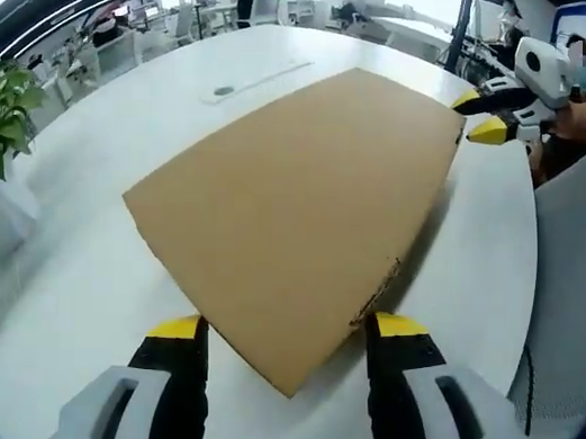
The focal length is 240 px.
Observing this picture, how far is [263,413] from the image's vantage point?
0.134 meters

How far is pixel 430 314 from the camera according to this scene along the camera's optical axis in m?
0.177

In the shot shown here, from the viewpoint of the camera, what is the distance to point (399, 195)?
0.133 meters

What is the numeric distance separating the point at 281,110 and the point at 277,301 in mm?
150

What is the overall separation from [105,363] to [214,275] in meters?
0.178

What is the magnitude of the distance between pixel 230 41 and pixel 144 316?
906mm

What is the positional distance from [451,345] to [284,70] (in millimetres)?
560

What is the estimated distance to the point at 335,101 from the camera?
19.2cm

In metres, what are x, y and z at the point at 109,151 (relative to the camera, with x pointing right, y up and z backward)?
(-0.311, 0.115, -0.306)

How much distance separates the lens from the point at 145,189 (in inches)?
5.32

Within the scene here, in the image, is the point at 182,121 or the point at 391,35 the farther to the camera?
the point at 391,35

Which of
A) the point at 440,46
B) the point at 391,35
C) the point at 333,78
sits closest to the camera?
the point at 333,78

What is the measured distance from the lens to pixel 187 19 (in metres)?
1.806

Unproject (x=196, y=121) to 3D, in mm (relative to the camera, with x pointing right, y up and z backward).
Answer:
(-154, 158, -338)

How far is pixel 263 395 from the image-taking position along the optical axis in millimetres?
142

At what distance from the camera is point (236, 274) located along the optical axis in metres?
0.104

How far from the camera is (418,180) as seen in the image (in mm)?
141

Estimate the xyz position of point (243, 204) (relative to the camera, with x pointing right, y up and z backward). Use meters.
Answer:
(-0.027, 0.008, -0.127)

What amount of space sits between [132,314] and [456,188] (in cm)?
39.7

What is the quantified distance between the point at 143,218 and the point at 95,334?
15.7 cm

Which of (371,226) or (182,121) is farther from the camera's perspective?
(182,121)

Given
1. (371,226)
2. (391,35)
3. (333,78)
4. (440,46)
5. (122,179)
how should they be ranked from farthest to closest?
(391,35)
(440,46)
(122,179)
(333,78)
(371,226)

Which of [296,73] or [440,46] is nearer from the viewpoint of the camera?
[296,73]
